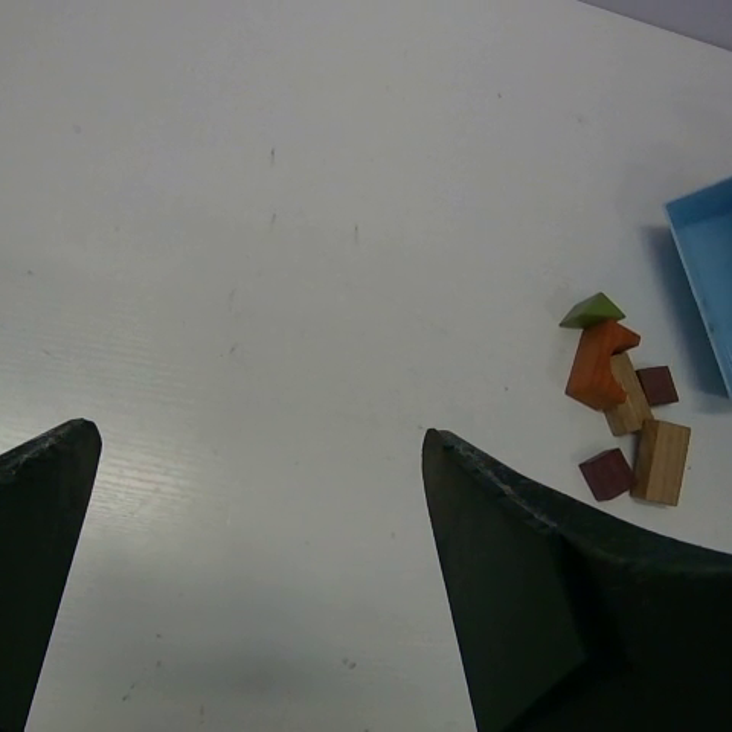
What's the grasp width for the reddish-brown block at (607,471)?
About 32 mm.
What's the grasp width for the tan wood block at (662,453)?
About 34 mm.
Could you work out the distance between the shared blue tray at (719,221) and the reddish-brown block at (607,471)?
They're about 230 mm apart.
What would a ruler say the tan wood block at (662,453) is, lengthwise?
About 58 mm.
